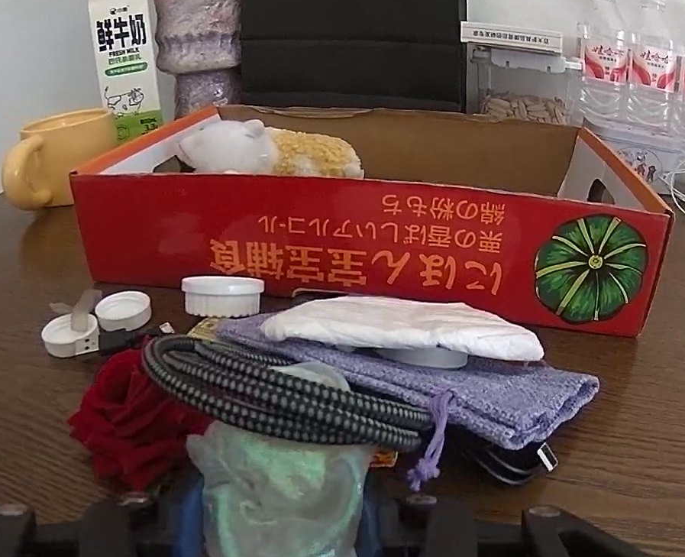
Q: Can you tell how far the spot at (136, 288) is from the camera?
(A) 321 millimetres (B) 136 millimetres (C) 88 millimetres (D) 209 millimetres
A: A
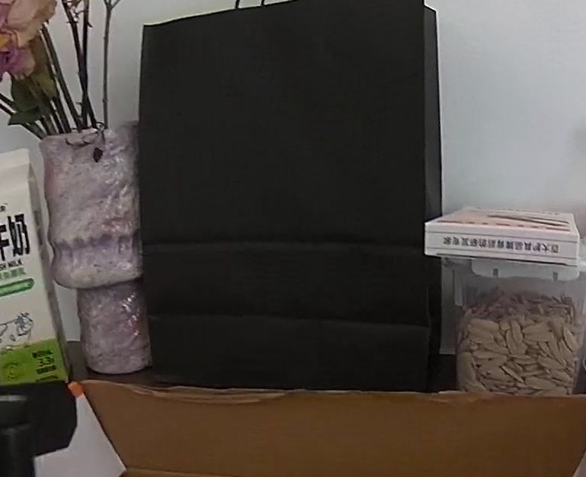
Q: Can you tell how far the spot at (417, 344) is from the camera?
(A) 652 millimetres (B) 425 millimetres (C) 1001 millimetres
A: B
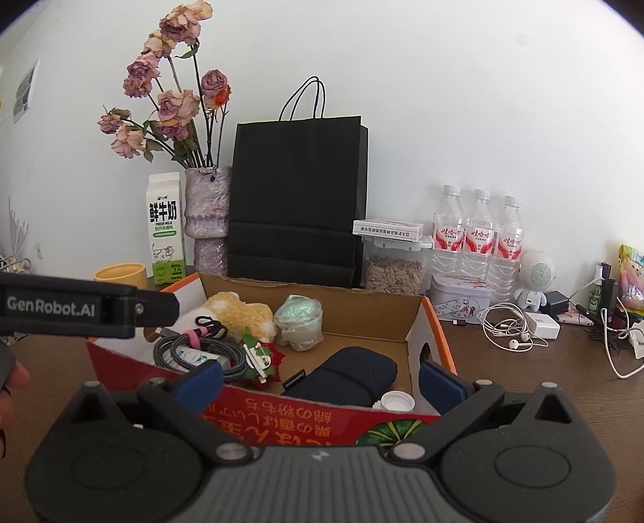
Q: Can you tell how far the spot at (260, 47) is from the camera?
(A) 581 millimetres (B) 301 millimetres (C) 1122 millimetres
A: A
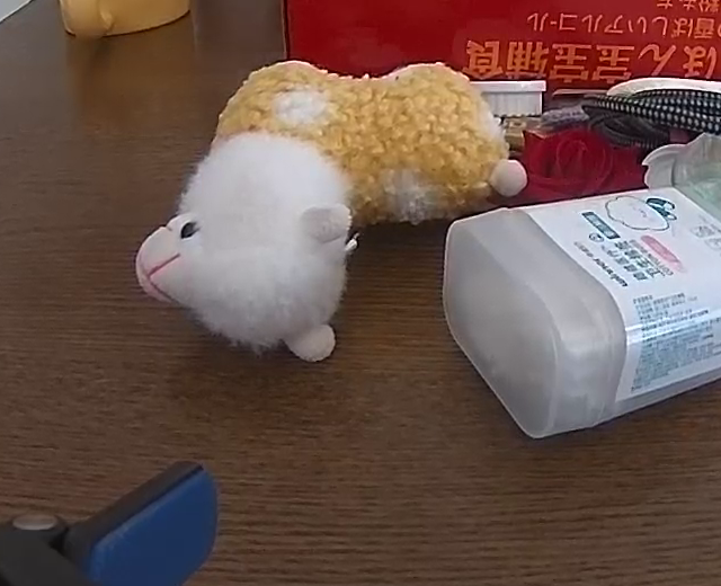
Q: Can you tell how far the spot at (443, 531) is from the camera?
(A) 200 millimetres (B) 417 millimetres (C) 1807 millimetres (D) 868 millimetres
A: A
